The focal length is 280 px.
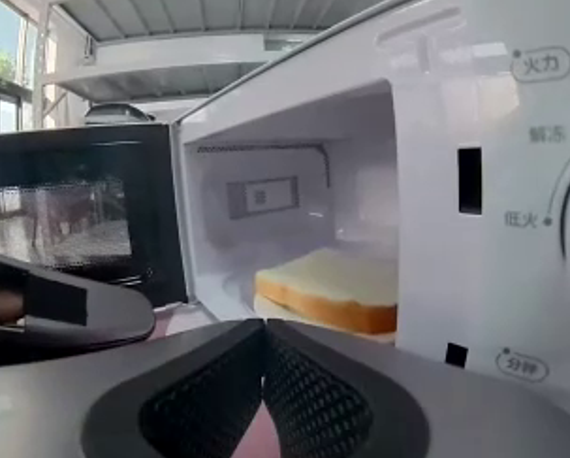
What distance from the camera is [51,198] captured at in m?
0.273

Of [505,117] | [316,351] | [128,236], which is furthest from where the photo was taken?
[128,236]

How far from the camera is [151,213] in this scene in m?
0.332

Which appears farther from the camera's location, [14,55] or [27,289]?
[14,55]

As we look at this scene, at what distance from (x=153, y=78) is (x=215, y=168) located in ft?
3.702

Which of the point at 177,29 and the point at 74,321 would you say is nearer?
the point at 74,321

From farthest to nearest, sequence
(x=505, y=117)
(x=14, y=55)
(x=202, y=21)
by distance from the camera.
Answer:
(x=14, y=55), (x=202, y=21), (x=505, y=117)

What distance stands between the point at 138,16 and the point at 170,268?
160.2 centimetres

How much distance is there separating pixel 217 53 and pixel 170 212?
101.2 cm

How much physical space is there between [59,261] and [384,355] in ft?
1.201

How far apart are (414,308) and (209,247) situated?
0.288m

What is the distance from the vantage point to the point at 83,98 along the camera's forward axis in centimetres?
130.0

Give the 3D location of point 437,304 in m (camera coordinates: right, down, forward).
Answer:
(0.062, 0.032, 0.110)

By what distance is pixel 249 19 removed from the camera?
4.618 ft

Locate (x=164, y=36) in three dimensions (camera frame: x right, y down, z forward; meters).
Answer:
(-0.766, -1.210, 1.462)

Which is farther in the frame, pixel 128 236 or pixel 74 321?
pixel 128 236

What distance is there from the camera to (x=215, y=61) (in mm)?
1049

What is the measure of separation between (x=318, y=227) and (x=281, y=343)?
40.6 cm

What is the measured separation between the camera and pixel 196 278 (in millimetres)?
363

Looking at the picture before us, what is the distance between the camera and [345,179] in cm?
47.1

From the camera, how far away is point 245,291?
1.044 feet

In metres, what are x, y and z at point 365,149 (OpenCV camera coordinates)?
(0.127, -0.120, 0.422)

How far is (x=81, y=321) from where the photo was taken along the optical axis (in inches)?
4.40
